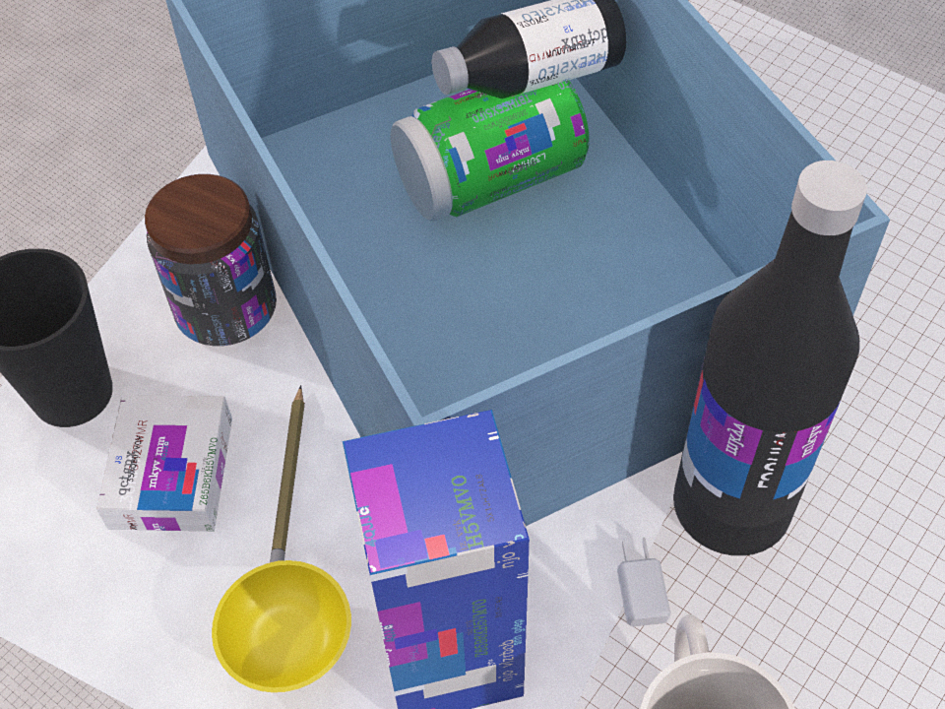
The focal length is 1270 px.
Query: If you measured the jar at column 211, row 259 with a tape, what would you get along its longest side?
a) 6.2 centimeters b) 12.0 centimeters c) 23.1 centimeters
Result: b
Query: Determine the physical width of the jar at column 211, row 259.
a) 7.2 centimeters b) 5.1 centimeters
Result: a
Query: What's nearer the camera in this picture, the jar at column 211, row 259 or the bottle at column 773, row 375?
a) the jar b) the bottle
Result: b
